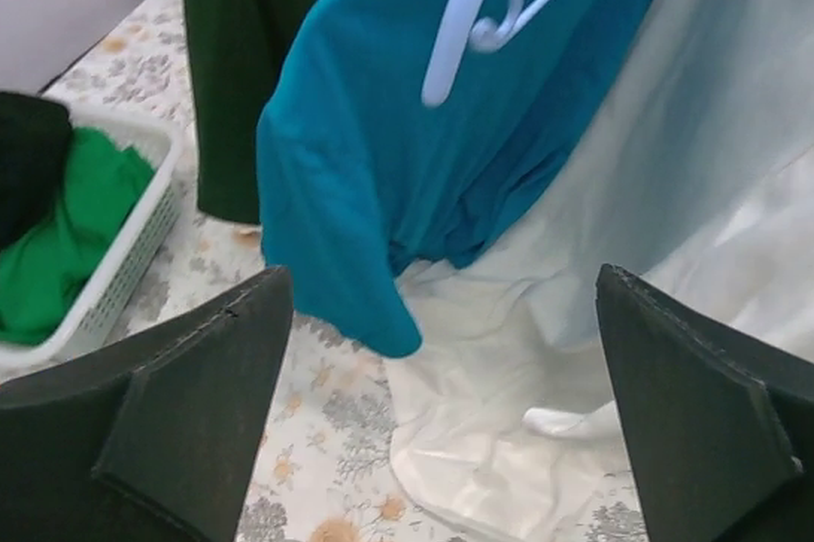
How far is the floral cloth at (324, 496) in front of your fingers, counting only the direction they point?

Projected onto the approach axis, the distance from the fingertips to the floral cloth at (324, 496) comes to 1.9 in.

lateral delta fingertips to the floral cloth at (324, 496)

To be in line with the floral cloth at (324, 496), the fingertips should slide 4.2 in to the left.

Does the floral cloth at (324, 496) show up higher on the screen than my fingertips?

No.

